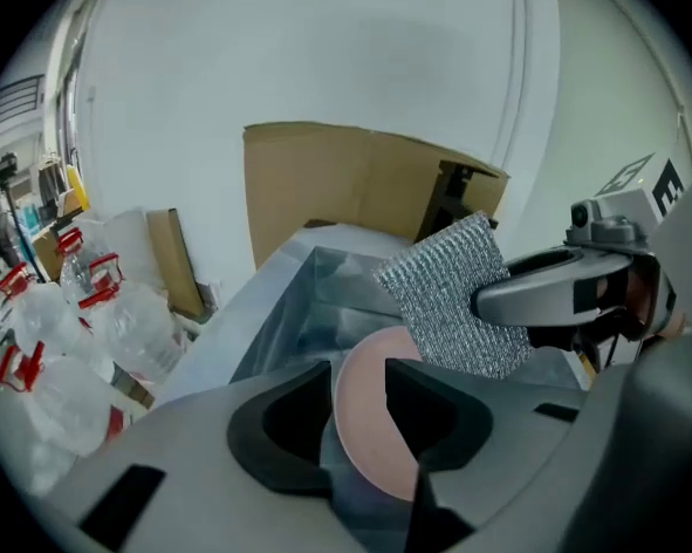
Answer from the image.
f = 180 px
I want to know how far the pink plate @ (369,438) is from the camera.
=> Approximately 16.7 centimetres.
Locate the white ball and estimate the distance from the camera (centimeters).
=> No white ball visible.
